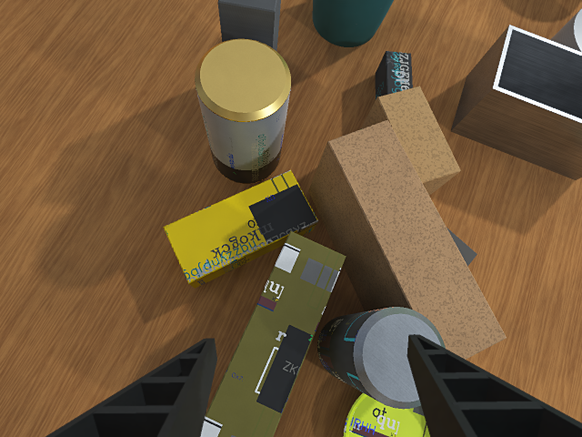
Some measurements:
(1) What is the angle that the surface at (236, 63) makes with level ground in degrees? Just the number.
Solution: 0
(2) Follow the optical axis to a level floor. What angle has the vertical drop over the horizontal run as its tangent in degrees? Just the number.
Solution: 73
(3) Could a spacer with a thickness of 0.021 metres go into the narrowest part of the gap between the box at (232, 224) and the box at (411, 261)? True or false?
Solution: False
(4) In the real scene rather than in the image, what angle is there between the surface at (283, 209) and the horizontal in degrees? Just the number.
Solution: 0
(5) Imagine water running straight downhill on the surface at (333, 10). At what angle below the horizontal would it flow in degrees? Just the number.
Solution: 86
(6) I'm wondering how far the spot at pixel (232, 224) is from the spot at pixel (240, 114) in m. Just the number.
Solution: 0.100
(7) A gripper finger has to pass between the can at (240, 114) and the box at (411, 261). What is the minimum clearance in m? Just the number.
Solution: 0.038
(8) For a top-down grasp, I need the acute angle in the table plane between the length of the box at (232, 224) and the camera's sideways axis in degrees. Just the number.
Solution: 27
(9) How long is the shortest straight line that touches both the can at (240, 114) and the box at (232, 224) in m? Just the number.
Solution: 0.012
